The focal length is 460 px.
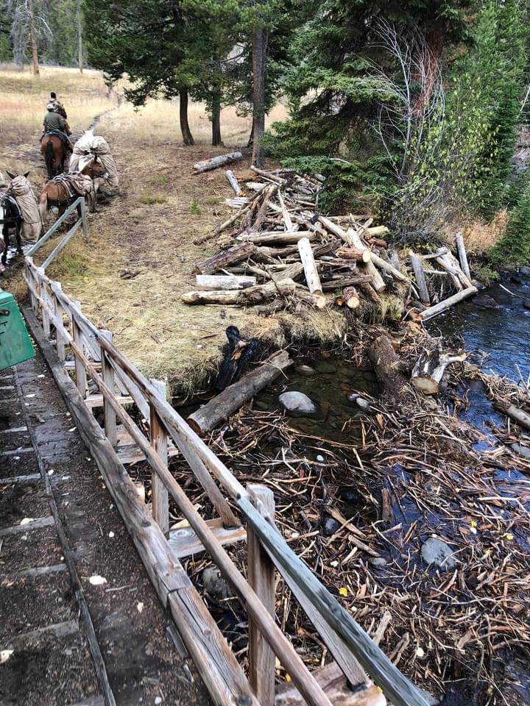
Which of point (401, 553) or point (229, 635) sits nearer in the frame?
point (229, 635)

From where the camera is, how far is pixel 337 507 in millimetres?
6023

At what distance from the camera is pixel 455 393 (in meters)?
8.95

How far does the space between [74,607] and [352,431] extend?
5320 millimetres

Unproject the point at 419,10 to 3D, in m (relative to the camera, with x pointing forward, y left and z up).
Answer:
(12.75, -4.24, 9.42)

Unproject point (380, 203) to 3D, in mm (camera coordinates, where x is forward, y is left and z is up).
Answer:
(14156, -3540, 4574)

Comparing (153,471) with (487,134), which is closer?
(153,471)

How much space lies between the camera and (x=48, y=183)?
1259cm

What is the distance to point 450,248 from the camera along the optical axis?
51.4 feet

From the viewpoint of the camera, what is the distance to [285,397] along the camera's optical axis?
8.17m

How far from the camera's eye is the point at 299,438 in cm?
727

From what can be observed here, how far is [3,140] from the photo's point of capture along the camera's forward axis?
1975cm

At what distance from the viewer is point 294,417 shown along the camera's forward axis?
25.7 feet

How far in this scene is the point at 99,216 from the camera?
14.8 metres

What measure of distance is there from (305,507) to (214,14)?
1644 cm

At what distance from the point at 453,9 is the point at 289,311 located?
922cm

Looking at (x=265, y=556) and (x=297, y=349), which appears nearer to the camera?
(x=265, y=556)

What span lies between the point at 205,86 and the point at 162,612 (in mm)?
20018

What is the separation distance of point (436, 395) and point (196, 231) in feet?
28.7

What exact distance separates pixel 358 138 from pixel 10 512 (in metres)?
14.7

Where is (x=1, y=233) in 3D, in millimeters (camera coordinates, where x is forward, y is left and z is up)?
(10953, 6218, 2826)

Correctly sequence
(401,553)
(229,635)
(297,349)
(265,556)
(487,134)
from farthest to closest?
(487,134) → (297,349) → (401,553) → (229,635) → (265,556)

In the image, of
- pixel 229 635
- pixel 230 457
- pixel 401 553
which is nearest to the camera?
pixel 229 635
